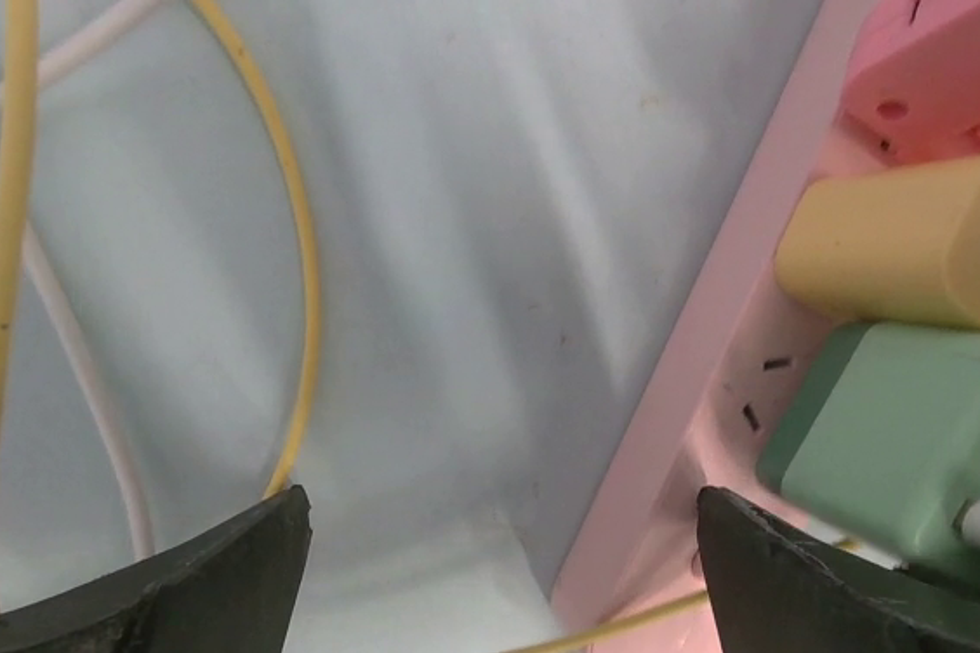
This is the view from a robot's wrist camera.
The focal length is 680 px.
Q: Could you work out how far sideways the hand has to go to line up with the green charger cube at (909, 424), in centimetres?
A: I'd say 7.2 cm right.
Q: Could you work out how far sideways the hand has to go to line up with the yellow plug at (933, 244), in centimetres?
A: I'd say 7.6 cm right.
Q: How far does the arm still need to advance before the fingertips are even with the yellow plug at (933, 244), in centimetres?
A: Roughly 1.2 cm.
